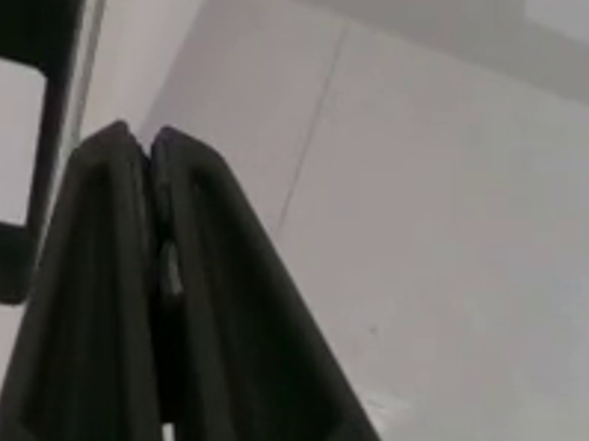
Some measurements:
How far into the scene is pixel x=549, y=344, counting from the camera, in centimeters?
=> Approximately 103.3 centimeters.
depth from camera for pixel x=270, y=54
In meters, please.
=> That's 1.168 meters.
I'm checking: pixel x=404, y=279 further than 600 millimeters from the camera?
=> Yep.
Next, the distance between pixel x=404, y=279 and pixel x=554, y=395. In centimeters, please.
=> About 17.7 centimeters apart.
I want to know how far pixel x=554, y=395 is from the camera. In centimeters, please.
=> I'd say 100.2 centimeters.
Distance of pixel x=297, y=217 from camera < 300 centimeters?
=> Yep.
